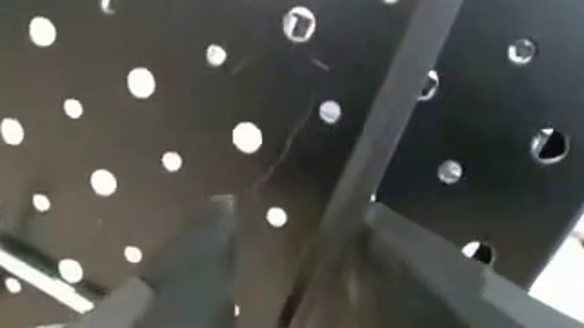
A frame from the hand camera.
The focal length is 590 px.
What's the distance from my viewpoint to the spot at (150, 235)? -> 13.3 cm.
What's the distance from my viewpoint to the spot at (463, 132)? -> 11.2 cm.
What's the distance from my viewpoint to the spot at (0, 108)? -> 13.1 cm.
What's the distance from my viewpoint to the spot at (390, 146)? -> 11.3 cm.
